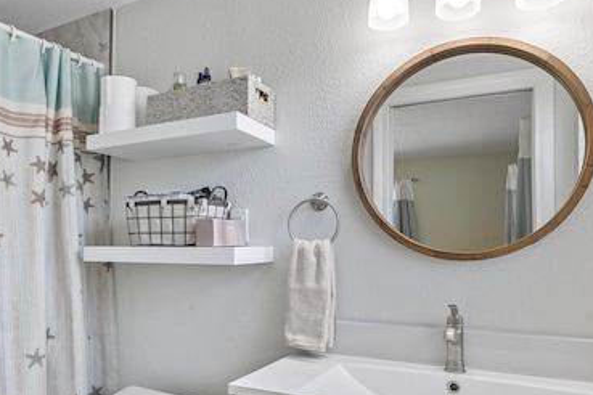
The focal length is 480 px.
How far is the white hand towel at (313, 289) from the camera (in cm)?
144.5
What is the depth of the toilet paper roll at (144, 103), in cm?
173.4
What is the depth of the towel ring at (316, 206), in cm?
151.0
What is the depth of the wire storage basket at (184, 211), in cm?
160.2
